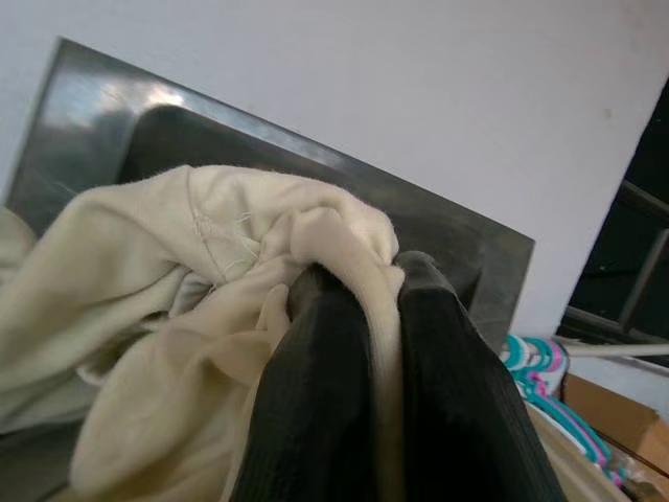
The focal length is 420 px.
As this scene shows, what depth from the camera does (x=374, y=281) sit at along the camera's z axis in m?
0.068

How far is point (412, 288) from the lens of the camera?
71mm

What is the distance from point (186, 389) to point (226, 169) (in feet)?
0.171

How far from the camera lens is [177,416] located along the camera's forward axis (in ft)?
0.276

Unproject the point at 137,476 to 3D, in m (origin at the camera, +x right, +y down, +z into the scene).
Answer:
(-0.039, 0.046, 0.083)

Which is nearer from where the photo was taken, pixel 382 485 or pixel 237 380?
pixel 382 485

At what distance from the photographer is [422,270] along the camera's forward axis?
0.079m

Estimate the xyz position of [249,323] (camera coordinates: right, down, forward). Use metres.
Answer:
(-0.019, 0.017, 0.093)

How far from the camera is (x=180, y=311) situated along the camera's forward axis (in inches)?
4.32

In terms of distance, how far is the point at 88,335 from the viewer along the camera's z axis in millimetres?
109

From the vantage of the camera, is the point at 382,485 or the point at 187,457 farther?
the point at 187,457

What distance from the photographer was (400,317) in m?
0.068

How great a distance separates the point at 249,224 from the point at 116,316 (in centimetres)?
4.4

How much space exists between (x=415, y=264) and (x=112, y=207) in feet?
0.244

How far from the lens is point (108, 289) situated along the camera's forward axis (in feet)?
0.352

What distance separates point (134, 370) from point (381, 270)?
60mm

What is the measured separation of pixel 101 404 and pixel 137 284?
0.030 m

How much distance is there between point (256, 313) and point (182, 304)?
0.094 ft

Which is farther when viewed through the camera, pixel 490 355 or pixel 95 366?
pixel 95 366

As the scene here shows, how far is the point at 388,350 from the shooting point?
65 millimetres

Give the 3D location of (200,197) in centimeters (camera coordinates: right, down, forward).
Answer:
(-3.3, -1.2, 10.2)
